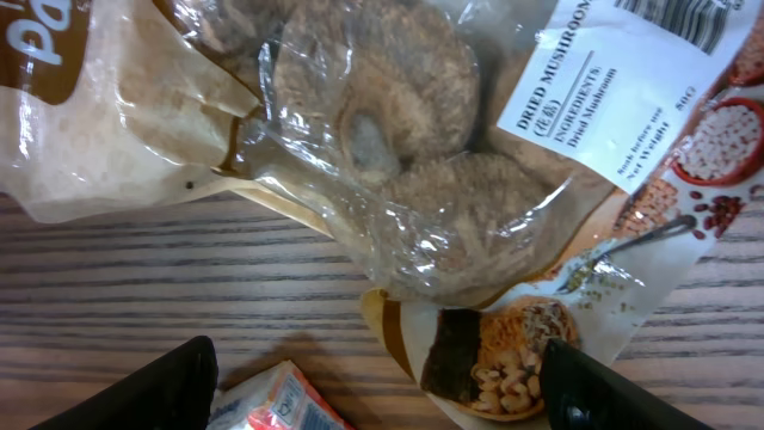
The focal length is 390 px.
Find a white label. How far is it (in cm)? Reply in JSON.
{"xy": [633, 55], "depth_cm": 8.2}
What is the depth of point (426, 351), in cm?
10.2
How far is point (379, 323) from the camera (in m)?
0.110
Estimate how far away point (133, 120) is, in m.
0.088
